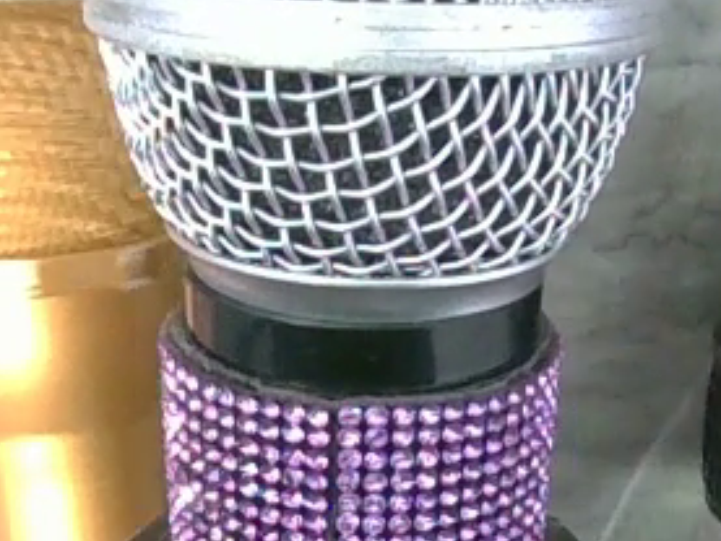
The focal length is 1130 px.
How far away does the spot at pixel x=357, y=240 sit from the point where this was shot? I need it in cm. 9.5 centimetres
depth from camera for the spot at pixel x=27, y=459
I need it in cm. 15.7 centimetres
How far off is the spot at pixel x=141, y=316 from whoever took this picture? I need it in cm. 15.1 centimetres
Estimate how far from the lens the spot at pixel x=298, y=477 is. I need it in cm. 10.2 centimetres
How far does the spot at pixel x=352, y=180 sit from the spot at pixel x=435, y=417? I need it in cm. 2.3 centimetres
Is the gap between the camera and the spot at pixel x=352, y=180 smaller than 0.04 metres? No
